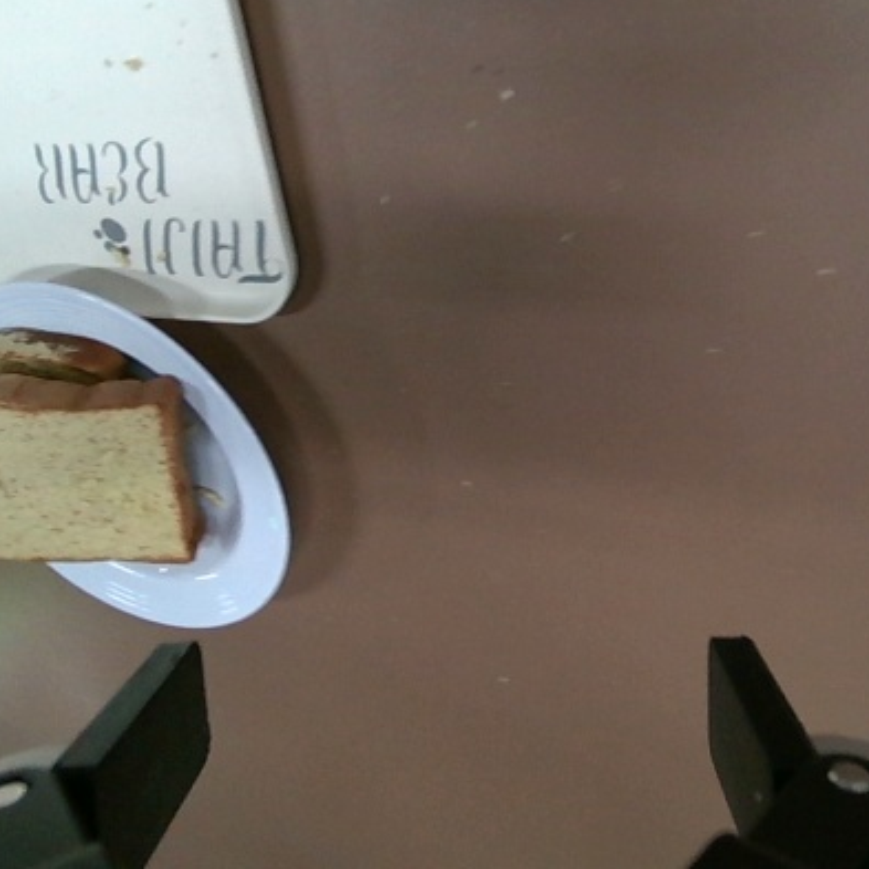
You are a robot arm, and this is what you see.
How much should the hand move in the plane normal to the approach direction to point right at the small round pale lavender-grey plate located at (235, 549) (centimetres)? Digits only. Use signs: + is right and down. [-13.8, 8.7]
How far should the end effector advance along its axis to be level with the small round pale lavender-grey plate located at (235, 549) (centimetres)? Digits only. 29.3
